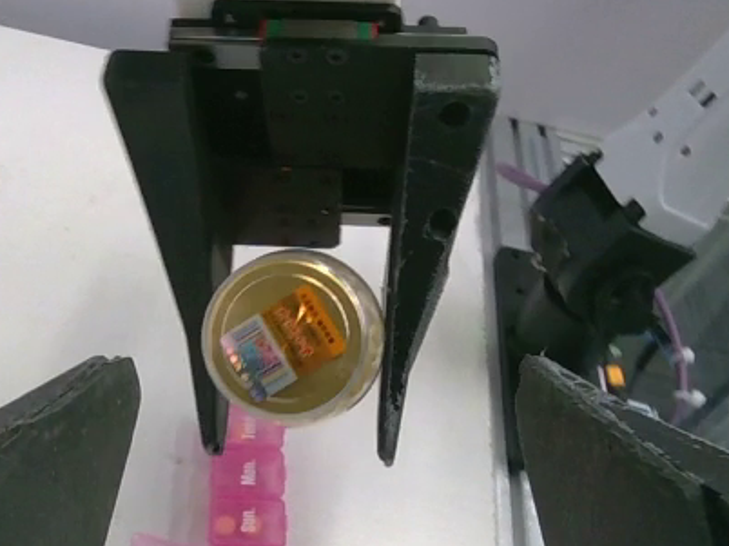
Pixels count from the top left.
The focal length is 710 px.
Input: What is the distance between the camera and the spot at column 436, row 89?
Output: It's 0.174 m away.
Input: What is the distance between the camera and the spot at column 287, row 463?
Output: It's 0.405 m away.
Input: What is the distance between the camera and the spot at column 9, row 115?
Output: It's 0.559 m away.
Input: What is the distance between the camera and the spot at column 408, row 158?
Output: It's 0.189 m away.
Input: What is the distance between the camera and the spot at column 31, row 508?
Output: It's 0.097 m away.
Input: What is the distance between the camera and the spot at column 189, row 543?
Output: It's 0.359 m away.
